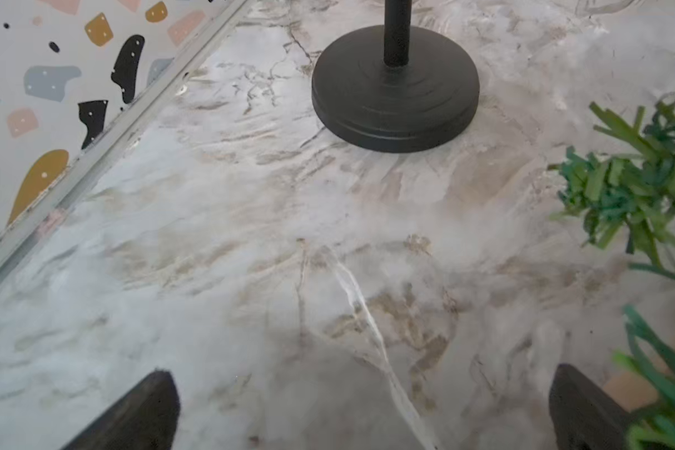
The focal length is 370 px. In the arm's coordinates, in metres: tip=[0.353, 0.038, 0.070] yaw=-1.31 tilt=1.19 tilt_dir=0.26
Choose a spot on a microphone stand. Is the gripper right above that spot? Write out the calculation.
Microphone stand: pixel (395, 88)
Where the gripper would land: (366, 434)
Error right in the picture ≈ 0.019 m
Error up in the picture ≈ 0.172 m
Picture right, in the arm's axes = (cos(yaw), sin(yaw)) = (cos(-1.31), sin(-1.31)) = (0.258, -0.966)
Picture up, in the arm's axes = (-sin(yaw), cos(yaw)) = (0.966, 0.258)
Move = error right * picture right + error up * picture up = 0.019 * (0.258, -0.966) + 0.172 * (0.966, 0.258) = (0.171, 0.026) m
Goal = tip + move = (0.353, 0.038) + (0.171, 0.026) = (0.524, 0.064) m
Distance to move = sqrt(0.171^2 + 0.026^2) = 0.173 m
Lined up (within 0.02 m)? 0.173 >= 0.02, so no
